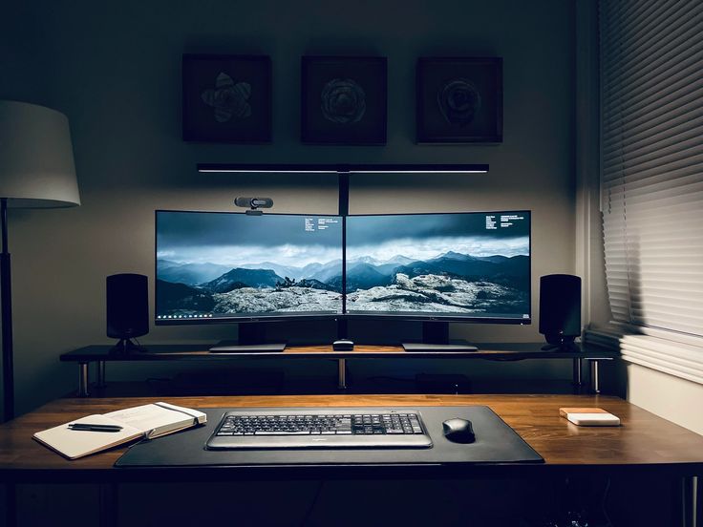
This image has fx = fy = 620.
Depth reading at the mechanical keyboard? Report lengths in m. 1.30 m
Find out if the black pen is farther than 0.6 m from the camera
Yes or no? yes
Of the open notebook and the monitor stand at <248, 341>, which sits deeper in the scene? the monitor stand
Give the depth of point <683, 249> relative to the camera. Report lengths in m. 1.53 m
